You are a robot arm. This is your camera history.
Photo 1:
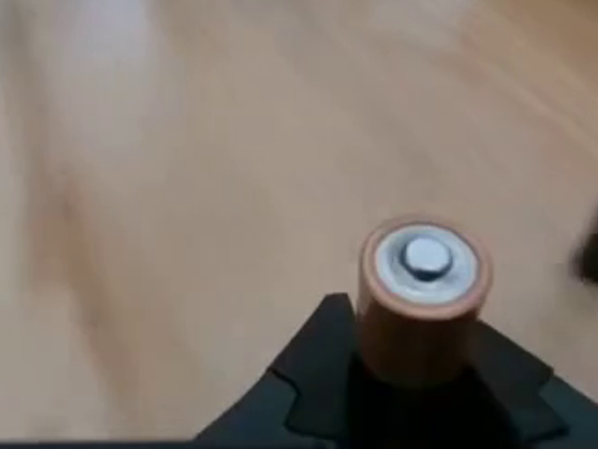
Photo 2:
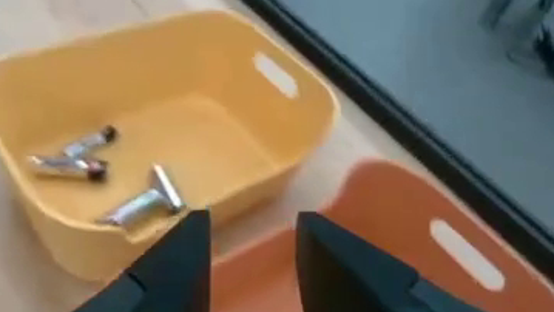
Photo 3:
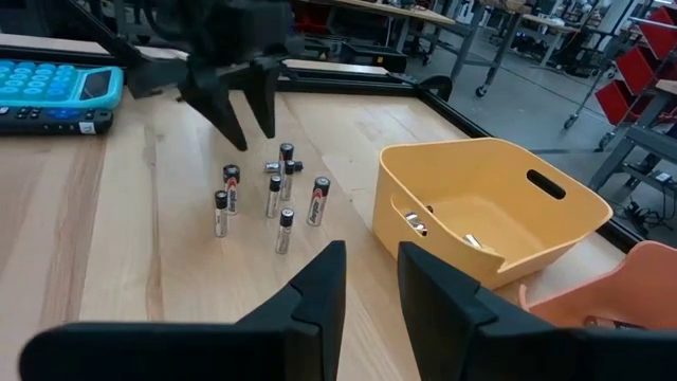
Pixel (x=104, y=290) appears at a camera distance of twenty-three centimetres.
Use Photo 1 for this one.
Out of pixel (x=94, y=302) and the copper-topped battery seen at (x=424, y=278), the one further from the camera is pixel (x=94, y=302).
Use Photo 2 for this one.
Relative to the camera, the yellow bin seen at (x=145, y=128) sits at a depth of thirty-seven centimetres.
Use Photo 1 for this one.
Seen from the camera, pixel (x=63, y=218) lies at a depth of thirteen centimetres.
